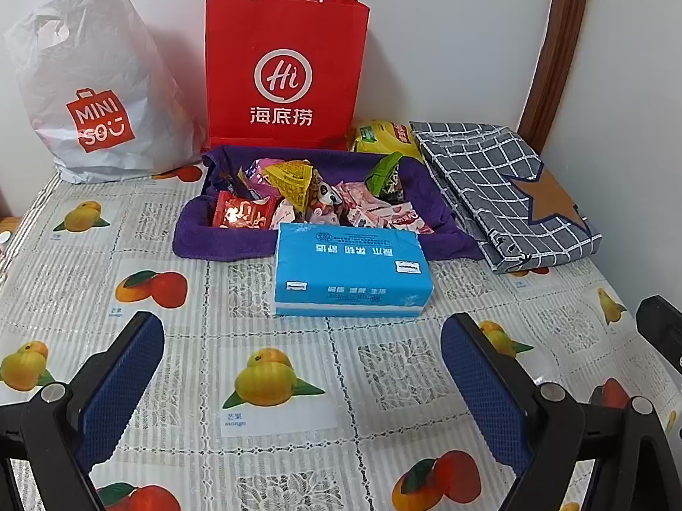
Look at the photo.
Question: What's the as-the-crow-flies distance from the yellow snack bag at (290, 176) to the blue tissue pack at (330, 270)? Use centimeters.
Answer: 13.4cm

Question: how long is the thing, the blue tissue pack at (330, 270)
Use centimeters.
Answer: 15.2cm

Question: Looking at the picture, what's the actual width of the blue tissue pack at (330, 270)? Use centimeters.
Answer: 9.2cm

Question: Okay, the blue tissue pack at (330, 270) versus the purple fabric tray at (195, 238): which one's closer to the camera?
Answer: The blue tissue pack

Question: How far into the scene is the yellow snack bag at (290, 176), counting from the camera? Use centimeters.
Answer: 42.3cm

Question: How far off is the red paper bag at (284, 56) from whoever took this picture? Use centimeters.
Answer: 48.6cm

